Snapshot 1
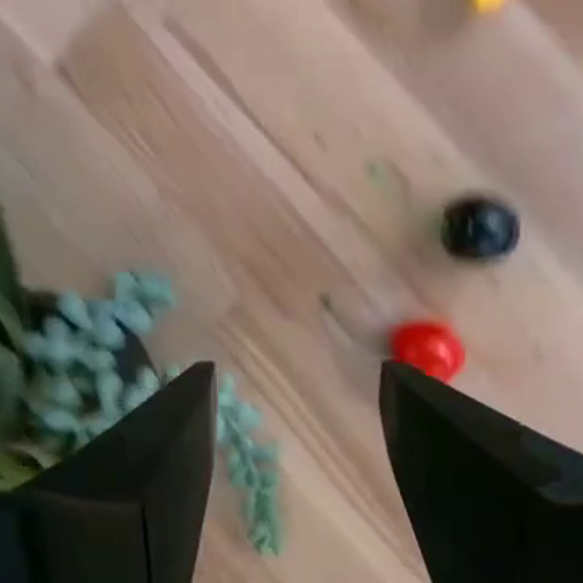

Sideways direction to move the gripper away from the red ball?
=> left
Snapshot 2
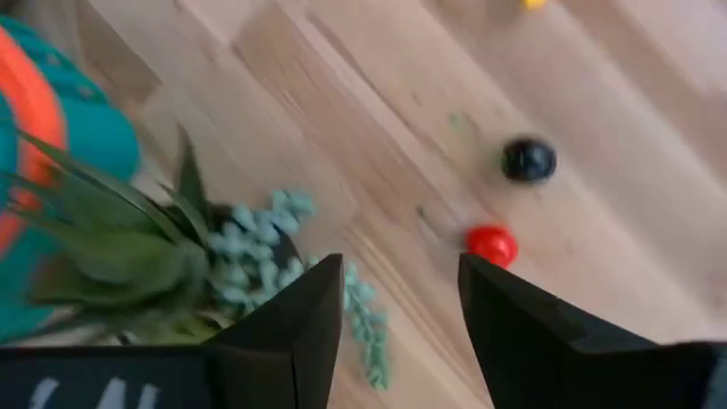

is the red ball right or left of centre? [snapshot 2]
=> right
